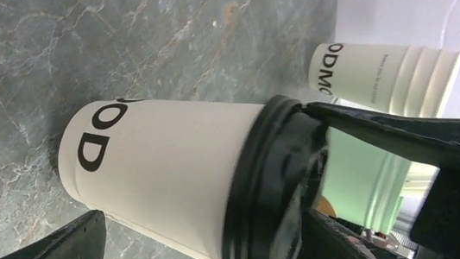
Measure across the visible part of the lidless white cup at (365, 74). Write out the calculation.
Actual size ~ 16.2 cm
Edge pixels: (309, 67), (452, 86)
Size in the image = sqrt((452 - 309)**2 + (86 - 67)**2) = 144 px
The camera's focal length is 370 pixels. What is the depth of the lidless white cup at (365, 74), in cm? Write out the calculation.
Distance from the camera = focal length * actual size / size in the image = 370 * 16.2 / 144 = 41.6 cm
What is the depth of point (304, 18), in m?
0.427
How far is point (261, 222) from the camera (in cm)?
13.9
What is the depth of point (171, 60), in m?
0.259
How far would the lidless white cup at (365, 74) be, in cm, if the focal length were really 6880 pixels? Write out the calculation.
Distance from the camera = focal length * actual size / size in the image = 6880 * 16.2 / 144 = 774.0 cm
